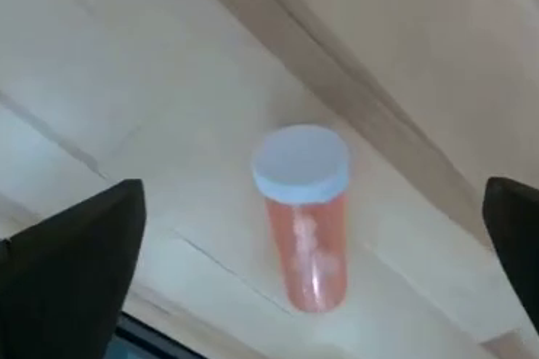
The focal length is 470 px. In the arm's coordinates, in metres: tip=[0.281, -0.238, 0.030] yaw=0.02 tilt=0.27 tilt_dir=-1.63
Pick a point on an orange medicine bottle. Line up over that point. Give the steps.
Orange medicine bottle: at (308, 246)
Spot straight below the gripper: (311, 148)
Gap right in the picture ≈ 0.000 m
Gap up in the picture ≈ -0.030 m
Picture right, in the arm's axes = (cos(yaw), sin(yaw)) = (cos(0.02), sin(0.02)) = (1.000, 0.020)
Picture up, in the arm's axes = (-sin(yaw), cos(yaw)) = (-0.020, 1.000)
Move = gap right × picture right + gap up × picture up = 0.000 × (1.000, 0.020) + (-0.030) × (-0.020, 1.000) = (0.001, -0.030) m
Target = tip + move = (0.281, -0.238) + (0.001, -0.030) = (0.282, -0.268) m
Distance to move = √(0.001² + (-0.030)²) = 0.030 m
Already lined up (within 0.02 m)? 0.030 ≥ 0.02, so no
